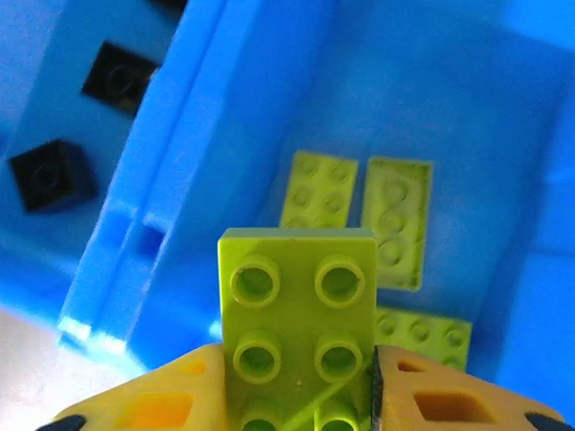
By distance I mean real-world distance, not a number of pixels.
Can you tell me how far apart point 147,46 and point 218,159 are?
14.1cm

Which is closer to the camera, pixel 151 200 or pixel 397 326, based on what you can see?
pixel 151 200

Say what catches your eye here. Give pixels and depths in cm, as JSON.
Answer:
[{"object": "lime-green lego", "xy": [299, 321], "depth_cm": 8.1}]

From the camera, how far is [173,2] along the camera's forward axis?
0.698 feet

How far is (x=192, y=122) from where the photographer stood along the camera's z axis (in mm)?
118

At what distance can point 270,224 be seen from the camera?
8.49 inches

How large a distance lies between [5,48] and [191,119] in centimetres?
17.2

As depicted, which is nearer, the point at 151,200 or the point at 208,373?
the point at 208,373

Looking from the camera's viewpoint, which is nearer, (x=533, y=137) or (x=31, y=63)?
(x=533, y=137)

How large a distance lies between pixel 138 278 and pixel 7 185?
174 millimetres

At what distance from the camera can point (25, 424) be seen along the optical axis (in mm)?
239

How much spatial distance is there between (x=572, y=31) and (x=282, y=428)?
0.22m

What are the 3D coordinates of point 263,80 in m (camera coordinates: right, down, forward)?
(-0.009, -0.048, 0.147)

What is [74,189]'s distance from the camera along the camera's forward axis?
0.21m

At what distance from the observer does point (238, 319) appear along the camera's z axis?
82 millimetres

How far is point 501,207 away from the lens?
0.690ft

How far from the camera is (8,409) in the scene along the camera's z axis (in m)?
0.24

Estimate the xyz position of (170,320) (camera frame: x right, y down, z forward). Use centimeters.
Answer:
(-4.1, 3.7, 14.5)
